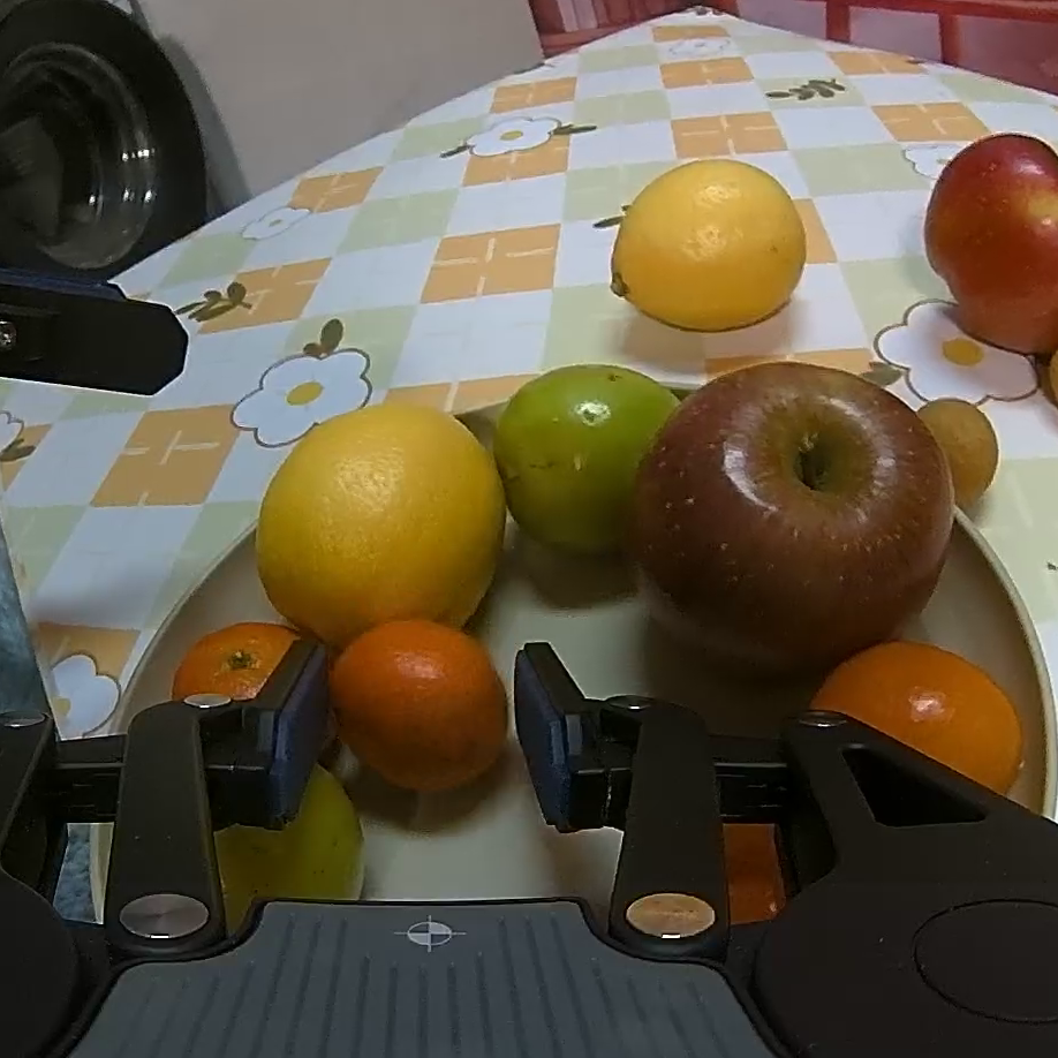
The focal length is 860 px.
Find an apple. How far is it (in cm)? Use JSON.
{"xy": [1025, 247], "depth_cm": 18.6}
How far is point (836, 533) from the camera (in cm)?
13.3
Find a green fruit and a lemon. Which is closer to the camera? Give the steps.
Green fruit: at (576, 429), depth: about 19.0 cm
Lemon: at (711, 241), depth: about 23.9 cm
Compare the depths: 19.0 < 23.9
Closer to the camera: green fruit
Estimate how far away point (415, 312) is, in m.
0.338
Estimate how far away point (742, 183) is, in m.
0.241
